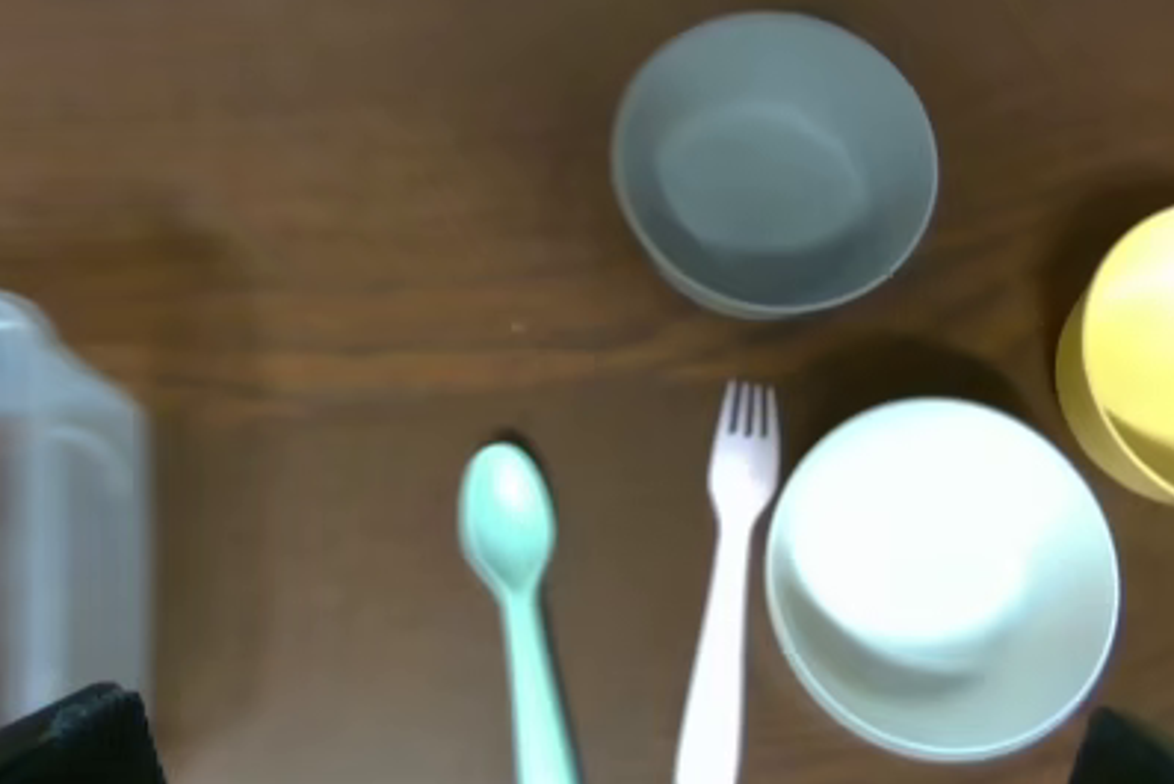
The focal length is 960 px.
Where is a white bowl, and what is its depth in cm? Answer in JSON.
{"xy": [941, 575], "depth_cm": 36.5}
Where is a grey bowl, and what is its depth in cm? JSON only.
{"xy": [776, 161], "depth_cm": 39.8}
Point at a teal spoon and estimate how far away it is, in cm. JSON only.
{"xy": [521, 649], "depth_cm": 35.1}
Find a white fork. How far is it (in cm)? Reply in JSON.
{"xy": [717, 593], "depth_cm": 36.0}
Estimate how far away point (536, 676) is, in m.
0.349
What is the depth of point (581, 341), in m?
0.384
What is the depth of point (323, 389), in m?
0.378
